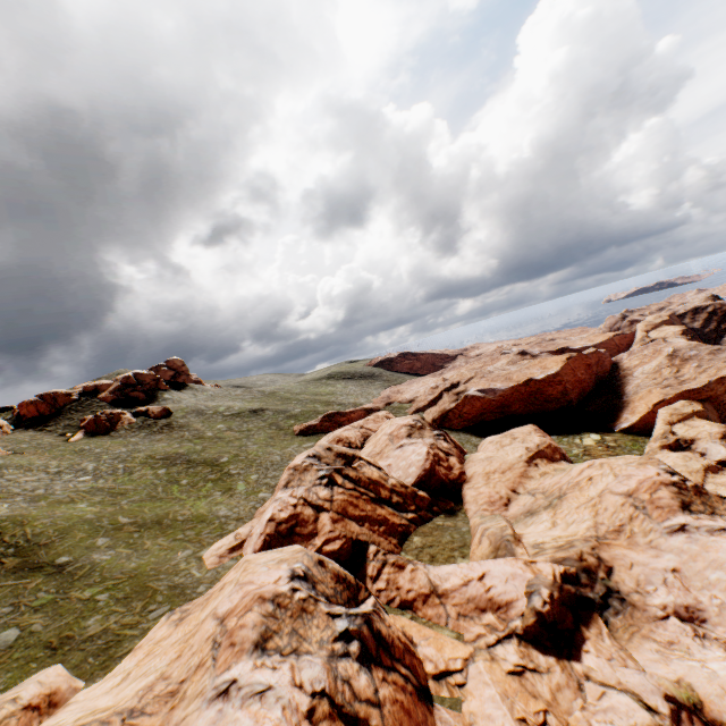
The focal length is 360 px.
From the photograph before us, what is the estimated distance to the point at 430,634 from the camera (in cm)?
2120

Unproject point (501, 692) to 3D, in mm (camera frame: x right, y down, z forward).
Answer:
(6556, 15546, 17125)

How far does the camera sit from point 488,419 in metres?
60.3

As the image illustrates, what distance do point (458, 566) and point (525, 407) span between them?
4228 centimetres

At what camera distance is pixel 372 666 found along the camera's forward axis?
50.9ft

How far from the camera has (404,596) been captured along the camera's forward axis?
79.2 feet

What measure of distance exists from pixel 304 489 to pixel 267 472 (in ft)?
51.4

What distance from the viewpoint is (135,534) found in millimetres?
30953

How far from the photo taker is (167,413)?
204 ft

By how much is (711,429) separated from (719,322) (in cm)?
5594

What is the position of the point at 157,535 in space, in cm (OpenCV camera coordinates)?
(-1765, 1483, 3112)

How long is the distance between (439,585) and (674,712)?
11.9m

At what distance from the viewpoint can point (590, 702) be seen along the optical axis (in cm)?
1694

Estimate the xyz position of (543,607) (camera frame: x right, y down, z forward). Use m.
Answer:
(10.20, 13.78, 20.47)

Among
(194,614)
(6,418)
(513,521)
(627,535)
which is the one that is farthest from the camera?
(6,418)

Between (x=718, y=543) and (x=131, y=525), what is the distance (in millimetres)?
43072

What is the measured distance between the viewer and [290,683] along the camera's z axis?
13.4 m

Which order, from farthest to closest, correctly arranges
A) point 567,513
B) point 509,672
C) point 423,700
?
point 567,513 > point 509,672 > point 423,700

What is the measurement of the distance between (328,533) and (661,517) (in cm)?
2302

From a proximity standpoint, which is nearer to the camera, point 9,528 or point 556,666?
point 556,666

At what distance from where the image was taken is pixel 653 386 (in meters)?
55.2

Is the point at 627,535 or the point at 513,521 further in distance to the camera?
the point at 513,521

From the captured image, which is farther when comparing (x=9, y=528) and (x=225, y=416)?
(x=225, y=416)
